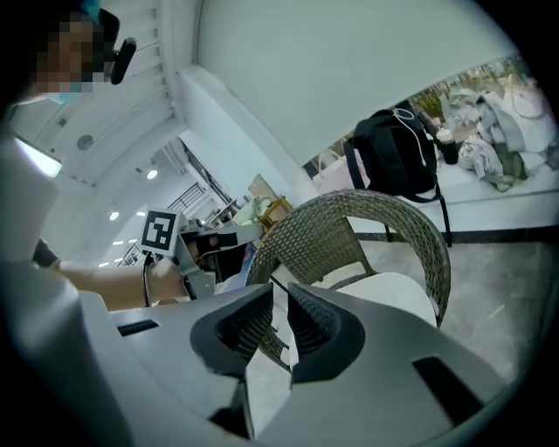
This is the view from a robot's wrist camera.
1. How far is the spot at (x=384, y=218) from the spot at pixel (x=281, y=177)? I need it in centimeters. Leave out the unit.
96.1
2. Which is the closer of the two, the spot at pixel (x=281, y=177) or the spot at pixel (x=367, y=120)?
spot at pixel (x=367, y=120)
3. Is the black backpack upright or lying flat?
Upright
4. From the camera's viewpoint, is the spot at pixel (x=223, y=123) closer in than the spot at (x=384, y=218)?
No
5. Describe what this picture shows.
A wide-angle view past a gripper's dark jaws shows a woven chair, a black backpack and a pile of clothes on a ledge, and a partly visible person holding a device with a black-and-white marker.
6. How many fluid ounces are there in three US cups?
There are 24 US fluid ounces in three US cups.
7. Which is the far one, the spot at pixel (x=326, y=270) or the spot at pixel (x=265, y=129)?
spot at pixel (x=265, y=129)
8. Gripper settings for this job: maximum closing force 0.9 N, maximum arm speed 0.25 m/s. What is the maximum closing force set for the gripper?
The maximum closing force is set to 0.9 N.
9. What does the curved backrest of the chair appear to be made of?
Woven wicker or rattan
